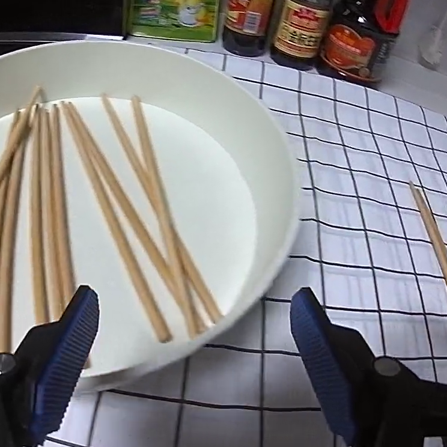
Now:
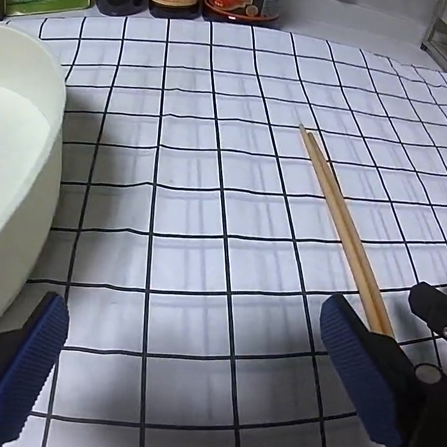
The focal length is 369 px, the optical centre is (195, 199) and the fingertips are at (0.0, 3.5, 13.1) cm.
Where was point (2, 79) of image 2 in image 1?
[173, 104]
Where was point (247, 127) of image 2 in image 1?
[373, 179]
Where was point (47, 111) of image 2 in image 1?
[233, 146]
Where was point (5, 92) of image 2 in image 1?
[174, 117]
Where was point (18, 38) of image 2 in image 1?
[206, 71]
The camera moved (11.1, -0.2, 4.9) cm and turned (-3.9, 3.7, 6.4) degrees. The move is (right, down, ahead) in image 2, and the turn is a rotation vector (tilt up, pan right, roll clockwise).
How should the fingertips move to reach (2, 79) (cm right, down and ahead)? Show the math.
Same point in image 1: (173, 104)
Lens distortion: too large to triangulate
Depth ≈ 26.8 cm
Right of the camera ≈ -16.2 cm
Down from the camera ≈ -10.1 cm
From the fingertips = (right, down, depth) − fingertips = (-16.2, -10.1, 26.8) − (0.0, 3.5, 13.1) = (-16.2, -13.6, 13.7) cm
Is that point where the fingertips would close? no
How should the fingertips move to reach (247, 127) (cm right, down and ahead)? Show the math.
Same point in image 1: (373, 179)
Lens distortion: too large to triangulate
Depth ≈ 30.7 cm
Right of the camera ≈ 4.4 cm
Down from the camera ≈ -6.2 cm
From the fingertips = (right, down, depth) − fingertips = (4.4, -6.2, 30.7) − (0.0, 3.5, 13.1) = (4.4, -9.7, 17.6) cm
Is that point where the fingertips would close? no
